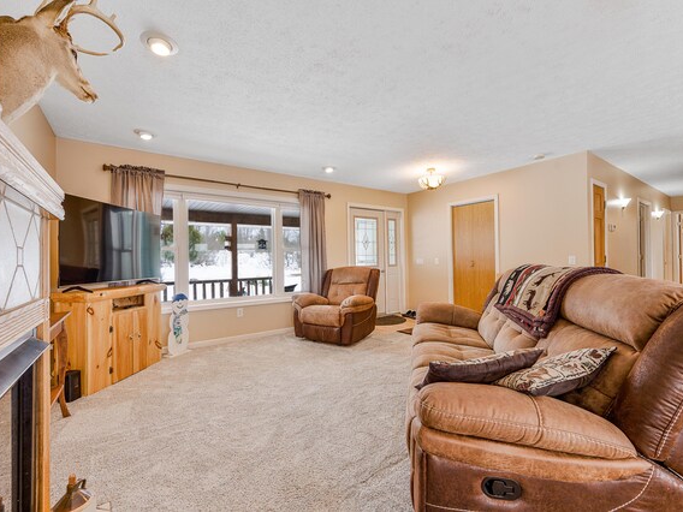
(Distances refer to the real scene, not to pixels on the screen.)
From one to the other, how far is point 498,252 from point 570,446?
4.36m

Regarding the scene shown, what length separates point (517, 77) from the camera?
2.35m

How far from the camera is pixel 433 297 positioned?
6.01m

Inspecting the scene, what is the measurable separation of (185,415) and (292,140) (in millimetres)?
2807

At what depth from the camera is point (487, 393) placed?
1.08 m

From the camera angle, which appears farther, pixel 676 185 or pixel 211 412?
pixel 676 185

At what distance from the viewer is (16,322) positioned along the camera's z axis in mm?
705

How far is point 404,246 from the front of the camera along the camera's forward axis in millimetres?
6438

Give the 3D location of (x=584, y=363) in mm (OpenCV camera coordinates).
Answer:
(906, 401, 1195)

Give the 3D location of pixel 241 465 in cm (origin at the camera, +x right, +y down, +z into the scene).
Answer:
(-54, 113, 167)

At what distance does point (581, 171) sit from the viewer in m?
4.02

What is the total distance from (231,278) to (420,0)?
4.07 meters

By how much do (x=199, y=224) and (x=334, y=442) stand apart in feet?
11.4

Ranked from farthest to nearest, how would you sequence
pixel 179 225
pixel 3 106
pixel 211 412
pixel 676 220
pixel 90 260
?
1. pixel 676 220
2. pixel 179 225
3. pixel 90 260
4. pixel 211 412
5. pixel 3 106

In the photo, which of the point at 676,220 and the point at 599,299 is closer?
the point at 599,299

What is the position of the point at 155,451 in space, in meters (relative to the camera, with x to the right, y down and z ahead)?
(-1.09, 1.14, 1.80)

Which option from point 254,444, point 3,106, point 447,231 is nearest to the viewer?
point 3,106

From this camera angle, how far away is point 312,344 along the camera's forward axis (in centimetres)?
412

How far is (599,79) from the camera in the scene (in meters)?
2.41

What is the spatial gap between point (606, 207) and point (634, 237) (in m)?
1.51

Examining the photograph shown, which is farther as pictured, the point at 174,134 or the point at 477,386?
the point at 174,134

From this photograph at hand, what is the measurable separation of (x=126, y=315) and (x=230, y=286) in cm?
188

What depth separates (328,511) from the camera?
137 cm
